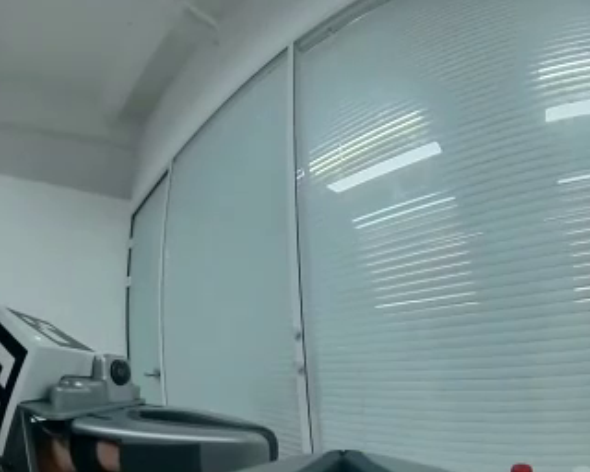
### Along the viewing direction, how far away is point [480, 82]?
58.8 cm.

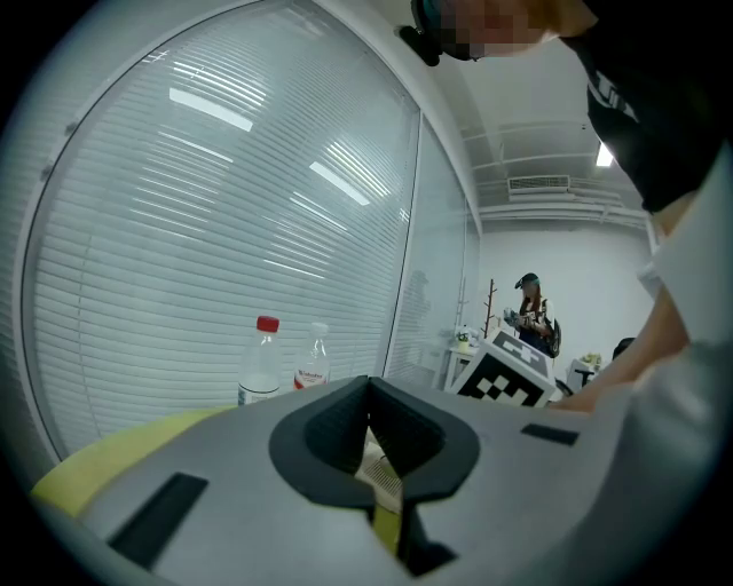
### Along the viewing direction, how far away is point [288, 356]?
42.8 cm.

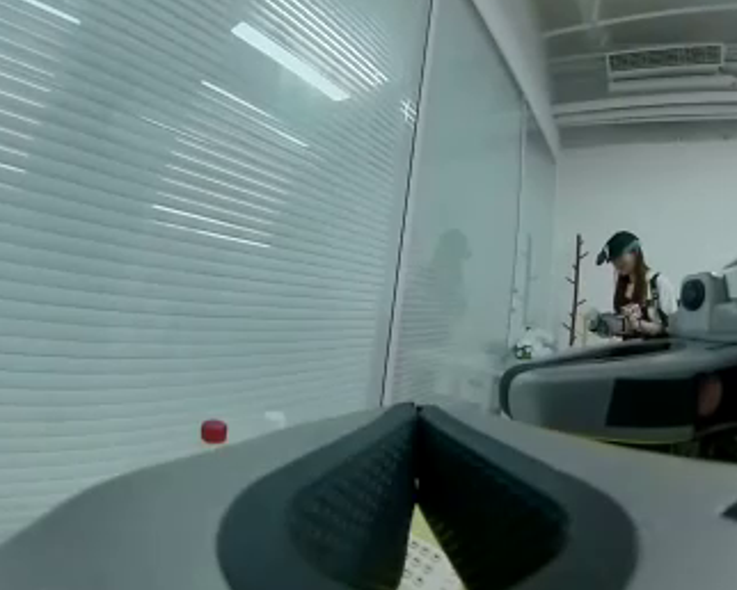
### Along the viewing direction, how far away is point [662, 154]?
208.8 cm.

